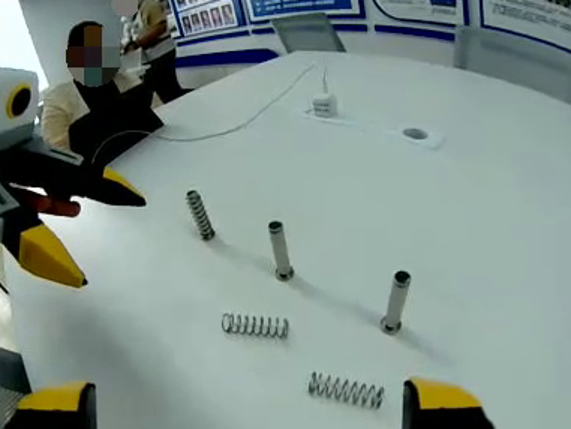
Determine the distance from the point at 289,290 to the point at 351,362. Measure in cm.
Somewhere around 8.4 cm.
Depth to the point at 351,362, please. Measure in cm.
Roughly 20.4 cm from the viewpoint.
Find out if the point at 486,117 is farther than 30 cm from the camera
yes
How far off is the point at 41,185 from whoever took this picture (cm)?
Roughly 20.5 cm from the viewpoint.
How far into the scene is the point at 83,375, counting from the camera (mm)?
Somewhere near 206 mm.
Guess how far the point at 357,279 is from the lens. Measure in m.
The point at 357,279 sits about 0.262 m away.
